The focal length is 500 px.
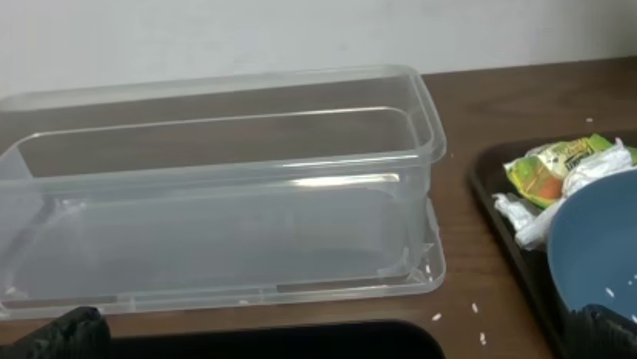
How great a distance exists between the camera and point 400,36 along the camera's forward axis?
583mm

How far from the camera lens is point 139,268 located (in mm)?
323

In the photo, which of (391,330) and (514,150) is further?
(514,150)

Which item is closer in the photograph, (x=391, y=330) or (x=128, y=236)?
(x=391, y=330)

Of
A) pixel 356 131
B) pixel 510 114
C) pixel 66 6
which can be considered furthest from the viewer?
pixel 66 6

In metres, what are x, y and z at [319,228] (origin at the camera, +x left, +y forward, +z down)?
(-0.001, 0.303, 0.029)

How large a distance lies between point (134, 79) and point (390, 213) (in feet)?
1.411

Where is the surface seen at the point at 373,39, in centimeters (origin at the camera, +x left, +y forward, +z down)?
(-6.5, 58.4, -16.6)

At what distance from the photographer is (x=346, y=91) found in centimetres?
36.7

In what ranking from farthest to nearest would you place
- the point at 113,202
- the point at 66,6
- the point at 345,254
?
the point at 66,6 > the point at 345,254 > the point at 113,202

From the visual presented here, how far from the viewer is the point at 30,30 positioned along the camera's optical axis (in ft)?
1.866

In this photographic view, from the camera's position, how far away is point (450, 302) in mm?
311

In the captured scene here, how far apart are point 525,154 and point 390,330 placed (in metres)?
0.241

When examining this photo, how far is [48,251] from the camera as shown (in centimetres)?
31.6

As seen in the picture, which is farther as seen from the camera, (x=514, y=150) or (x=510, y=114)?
(x=510, y=114)

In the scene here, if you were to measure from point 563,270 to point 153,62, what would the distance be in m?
0.496

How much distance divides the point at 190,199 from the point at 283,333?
91mm

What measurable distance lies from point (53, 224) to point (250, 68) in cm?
34.8

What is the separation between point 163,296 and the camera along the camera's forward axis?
33.1cm

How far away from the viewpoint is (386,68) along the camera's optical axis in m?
0.360

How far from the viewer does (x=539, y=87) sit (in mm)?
552

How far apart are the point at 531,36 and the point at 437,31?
116 mm

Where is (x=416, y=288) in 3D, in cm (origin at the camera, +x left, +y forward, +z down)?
(-6.2, 31.8, 6.9)
